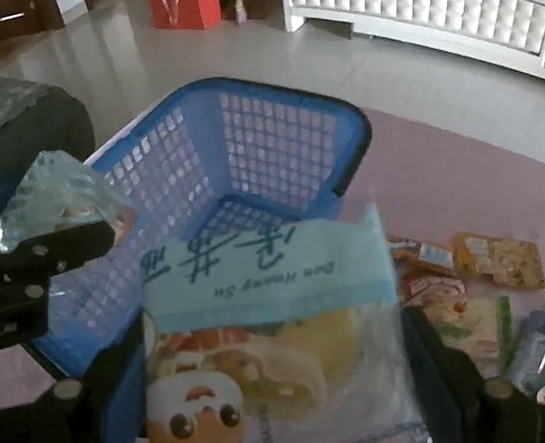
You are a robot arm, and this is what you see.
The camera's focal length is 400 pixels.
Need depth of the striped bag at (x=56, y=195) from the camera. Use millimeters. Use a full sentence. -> In camera coordinates, the striped bag at (x=56, y=195) has a depth of 171 mm.
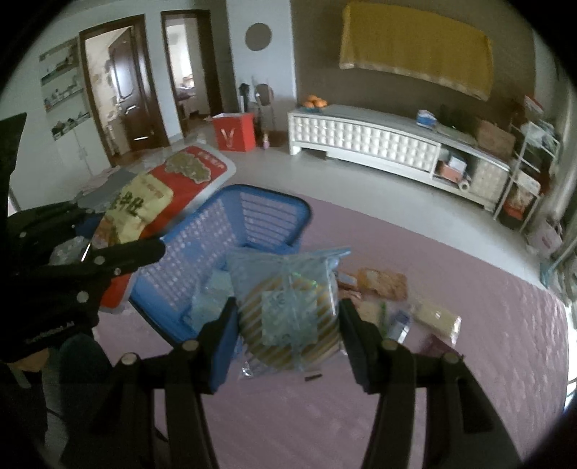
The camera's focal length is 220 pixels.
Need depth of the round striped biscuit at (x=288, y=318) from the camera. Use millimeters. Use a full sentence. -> In camera coordinates, the round striped biscuit at (x=288, y=318) has a depth of 90 mm.
